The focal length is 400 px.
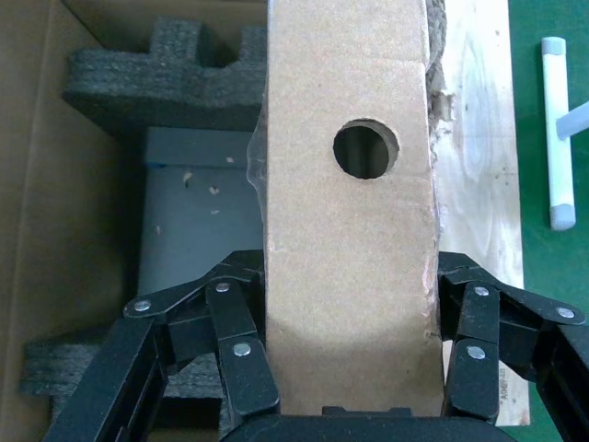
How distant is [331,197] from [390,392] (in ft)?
0.194

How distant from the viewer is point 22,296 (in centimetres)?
34.4

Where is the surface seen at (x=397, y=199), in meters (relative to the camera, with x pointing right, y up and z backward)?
(0.031, 0.006, -0.119)

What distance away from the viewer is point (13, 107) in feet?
1.109

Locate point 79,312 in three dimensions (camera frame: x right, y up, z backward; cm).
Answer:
(-21.4, -9.2, -41.3)

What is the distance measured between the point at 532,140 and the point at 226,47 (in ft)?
3.110

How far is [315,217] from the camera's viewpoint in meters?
0.118

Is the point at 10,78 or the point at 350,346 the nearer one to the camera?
the point at 350,346

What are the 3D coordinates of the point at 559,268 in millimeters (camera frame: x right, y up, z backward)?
(715, -128, -1029)

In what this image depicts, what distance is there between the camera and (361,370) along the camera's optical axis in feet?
0.374

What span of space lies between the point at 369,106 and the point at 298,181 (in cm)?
3.2

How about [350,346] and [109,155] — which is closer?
[350,346]

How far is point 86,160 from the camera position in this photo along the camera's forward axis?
1.399 ft

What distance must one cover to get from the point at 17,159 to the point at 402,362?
0.352 meters

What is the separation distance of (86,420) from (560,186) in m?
1.216

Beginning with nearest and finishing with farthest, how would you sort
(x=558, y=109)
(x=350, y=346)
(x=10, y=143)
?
(x=350, y=346)
(x=10, y=143)
(x=558, y=109)

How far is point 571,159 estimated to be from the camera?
1.044 meters

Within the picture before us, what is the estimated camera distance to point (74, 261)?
0.407 metres

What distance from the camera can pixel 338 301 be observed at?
0.116 m

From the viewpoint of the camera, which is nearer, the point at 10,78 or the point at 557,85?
the point at 10,78

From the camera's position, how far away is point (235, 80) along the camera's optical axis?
1.276 ft

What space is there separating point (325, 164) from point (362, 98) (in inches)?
0.92

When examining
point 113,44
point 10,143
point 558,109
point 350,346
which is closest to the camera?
point 350,346
